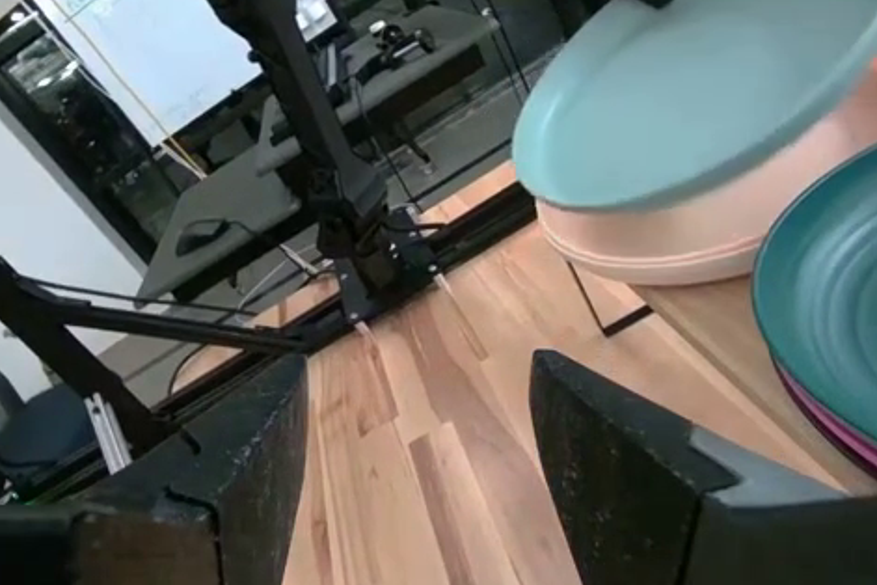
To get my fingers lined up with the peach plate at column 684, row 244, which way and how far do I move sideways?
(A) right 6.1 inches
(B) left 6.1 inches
(A) right 6.1 inches
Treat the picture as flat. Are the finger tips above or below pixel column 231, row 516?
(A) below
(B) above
(B) above
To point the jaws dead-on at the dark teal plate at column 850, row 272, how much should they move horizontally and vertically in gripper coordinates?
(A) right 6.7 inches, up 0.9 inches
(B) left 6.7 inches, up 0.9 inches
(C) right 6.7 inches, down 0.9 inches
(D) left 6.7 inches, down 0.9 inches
(C) right 6.7 inches, down 0.9 inches
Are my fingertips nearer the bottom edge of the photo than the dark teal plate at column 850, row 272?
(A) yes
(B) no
(A) yes
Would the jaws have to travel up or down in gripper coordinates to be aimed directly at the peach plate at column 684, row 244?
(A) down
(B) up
(A) down
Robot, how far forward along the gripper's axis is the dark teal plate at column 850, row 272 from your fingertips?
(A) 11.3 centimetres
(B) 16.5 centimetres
(A) 11.3 centimetres
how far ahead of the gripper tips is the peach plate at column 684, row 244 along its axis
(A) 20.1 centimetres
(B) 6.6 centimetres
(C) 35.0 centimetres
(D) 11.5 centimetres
(A) 20.1 centimetres
